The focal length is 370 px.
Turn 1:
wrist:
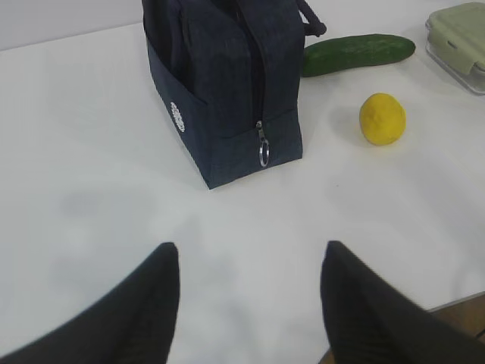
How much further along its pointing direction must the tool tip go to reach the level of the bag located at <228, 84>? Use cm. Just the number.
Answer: 21.2
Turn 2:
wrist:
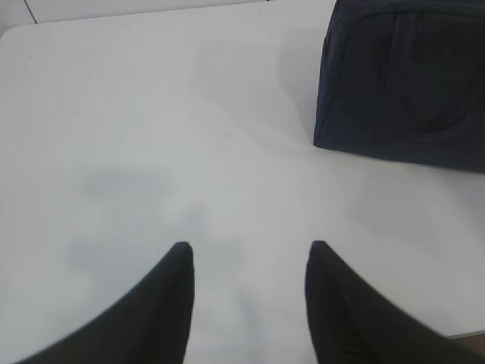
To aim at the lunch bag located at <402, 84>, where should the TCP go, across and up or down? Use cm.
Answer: 12.1 to the right, then 3.0 up
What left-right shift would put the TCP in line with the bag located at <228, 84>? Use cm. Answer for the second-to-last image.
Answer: 1.5 to the left
